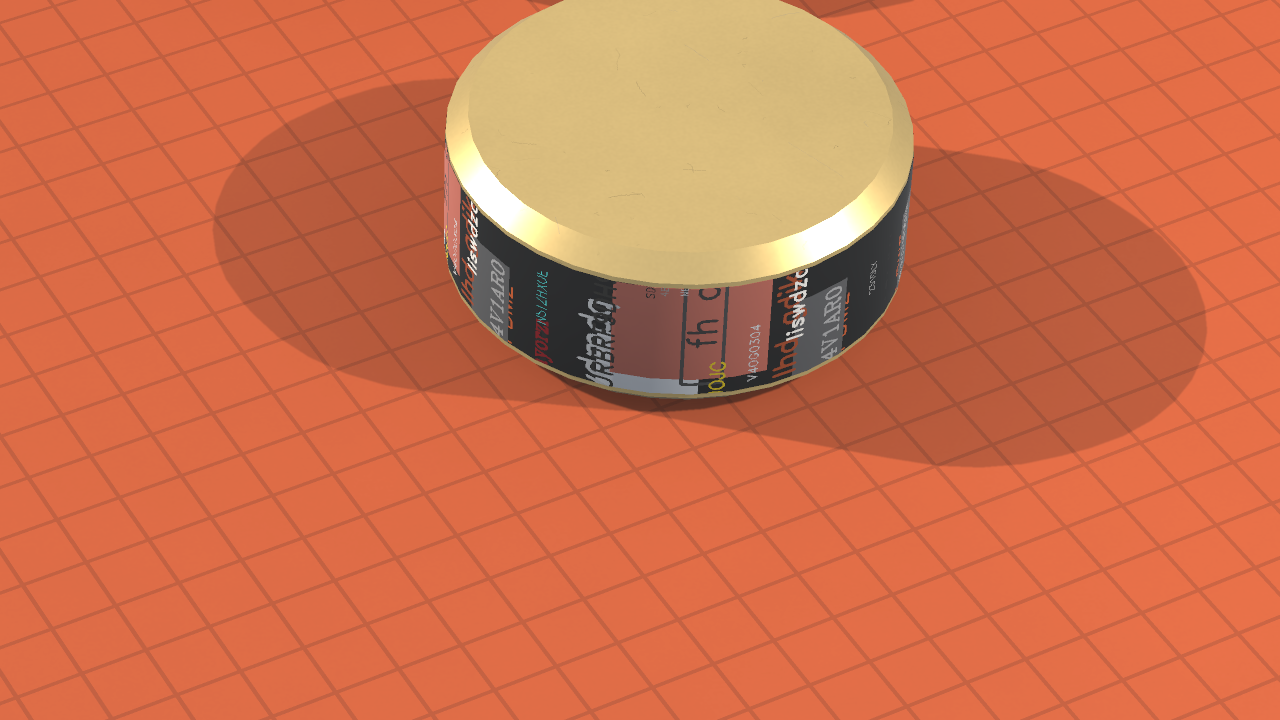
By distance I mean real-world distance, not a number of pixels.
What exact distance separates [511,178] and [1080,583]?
124 mm

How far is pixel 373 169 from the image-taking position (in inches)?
36.83

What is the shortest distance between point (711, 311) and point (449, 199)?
5.7 centimetres

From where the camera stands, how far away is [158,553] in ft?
2.813

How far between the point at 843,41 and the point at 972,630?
0.406ft

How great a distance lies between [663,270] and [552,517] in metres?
0.047

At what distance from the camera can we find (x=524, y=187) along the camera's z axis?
0.879 m

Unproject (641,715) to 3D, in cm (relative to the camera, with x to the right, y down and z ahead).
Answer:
(0.0, 6.0, 83.3)

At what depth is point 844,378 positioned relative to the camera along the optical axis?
89.7 centimetres

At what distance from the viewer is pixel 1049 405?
0.893 m

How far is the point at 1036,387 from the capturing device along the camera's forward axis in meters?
0.897

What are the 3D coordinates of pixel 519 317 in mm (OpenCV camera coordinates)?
(-22, -8, 887)

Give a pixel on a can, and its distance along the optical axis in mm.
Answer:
(677, 193), 879 mm

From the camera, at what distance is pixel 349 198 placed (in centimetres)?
92.9

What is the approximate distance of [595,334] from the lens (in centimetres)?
87.8

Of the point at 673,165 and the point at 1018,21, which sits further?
the point at 1018,21

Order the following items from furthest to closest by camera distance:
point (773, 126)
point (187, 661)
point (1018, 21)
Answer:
1. point (1018, 21)
2. point (773, 126)
3. point (187, 661)

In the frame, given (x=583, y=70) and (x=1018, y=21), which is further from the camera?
(x=1018, y=21)
